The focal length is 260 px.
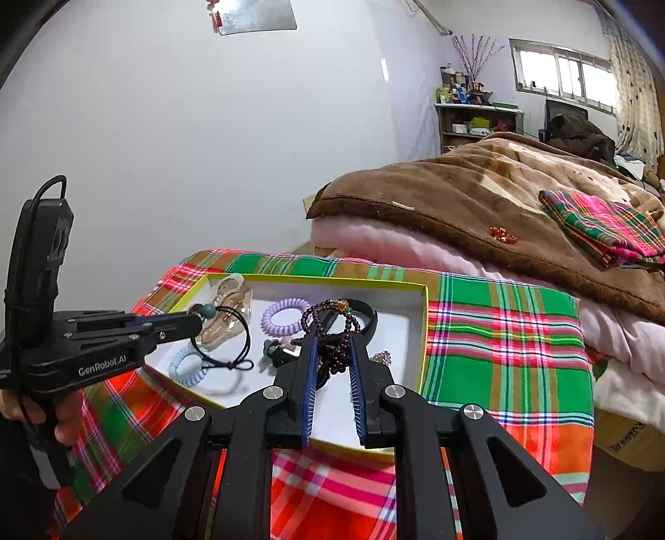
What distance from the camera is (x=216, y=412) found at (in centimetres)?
6.9

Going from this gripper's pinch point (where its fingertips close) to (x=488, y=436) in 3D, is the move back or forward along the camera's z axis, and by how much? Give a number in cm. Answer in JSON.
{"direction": "back", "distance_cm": 7.9}

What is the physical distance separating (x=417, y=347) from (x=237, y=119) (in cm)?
102.5

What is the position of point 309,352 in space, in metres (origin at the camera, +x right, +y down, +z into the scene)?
(-0.009, 0.030, 0.101)

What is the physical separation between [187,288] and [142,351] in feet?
0.885

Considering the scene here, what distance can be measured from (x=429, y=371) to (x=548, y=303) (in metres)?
0.161

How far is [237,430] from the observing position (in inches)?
2.30

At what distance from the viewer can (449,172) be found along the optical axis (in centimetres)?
49.6

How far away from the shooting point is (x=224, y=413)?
6.9 centimetres

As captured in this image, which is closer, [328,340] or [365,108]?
[328,340]

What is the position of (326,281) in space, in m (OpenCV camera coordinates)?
(-0.005, 0.002, 0.260)

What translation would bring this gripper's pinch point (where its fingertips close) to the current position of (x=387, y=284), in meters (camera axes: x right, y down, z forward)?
(0.052, -0.032, 0.106)

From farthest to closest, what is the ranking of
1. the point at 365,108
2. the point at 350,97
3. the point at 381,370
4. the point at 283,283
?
1. the point at 365,108
2. the point at 350,97
3. the point at 283,283
4. the point at 381,370

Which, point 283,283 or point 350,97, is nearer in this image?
point 283,283

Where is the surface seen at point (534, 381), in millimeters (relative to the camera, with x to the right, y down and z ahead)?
(166, 83, 146)

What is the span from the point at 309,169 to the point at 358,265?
98.6 cm

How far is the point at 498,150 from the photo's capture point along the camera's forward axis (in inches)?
27.54

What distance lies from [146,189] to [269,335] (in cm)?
82.0

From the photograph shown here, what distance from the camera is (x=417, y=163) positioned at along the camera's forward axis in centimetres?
53.2

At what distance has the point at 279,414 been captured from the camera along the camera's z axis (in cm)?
7.1

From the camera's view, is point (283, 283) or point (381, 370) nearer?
point (381, 370)

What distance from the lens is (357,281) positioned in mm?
246

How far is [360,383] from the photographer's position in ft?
0.274

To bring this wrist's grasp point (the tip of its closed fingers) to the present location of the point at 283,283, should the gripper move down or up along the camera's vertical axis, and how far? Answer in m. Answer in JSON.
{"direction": "up", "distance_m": 0.032}

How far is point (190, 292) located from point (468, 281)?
33.6cm

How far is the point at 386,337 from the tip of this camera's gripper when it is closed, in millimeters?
106

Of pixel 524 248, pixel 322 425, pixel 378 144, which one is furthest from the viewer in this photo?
pixel 378 144
